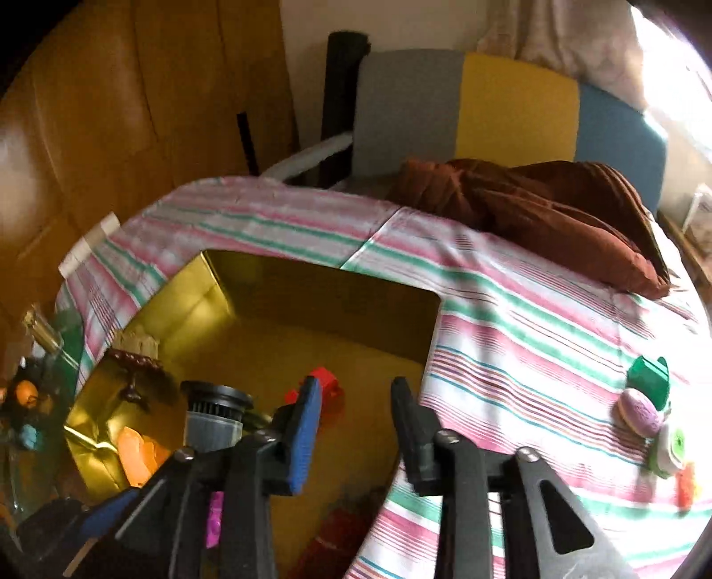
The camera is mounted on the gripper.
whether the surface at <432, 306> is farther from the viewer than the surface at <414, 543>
Yes
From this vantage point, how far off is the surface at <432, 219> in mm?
366 millimeters
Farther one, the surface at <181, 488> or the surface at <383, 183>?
The surface at <383, 183>
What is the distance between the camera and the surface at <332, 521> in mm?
142 millimeters
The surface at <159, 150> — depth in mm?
636 millimeters
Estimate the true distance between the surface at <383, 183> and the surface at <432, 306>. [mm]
826 millimeters
